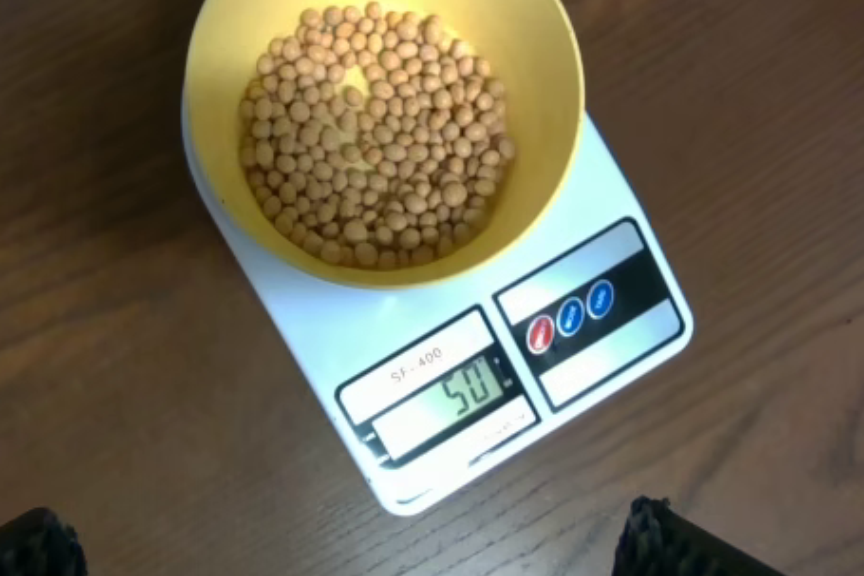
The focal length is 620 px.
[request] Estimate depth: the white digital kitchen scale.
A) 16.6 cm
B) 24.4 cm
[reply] B
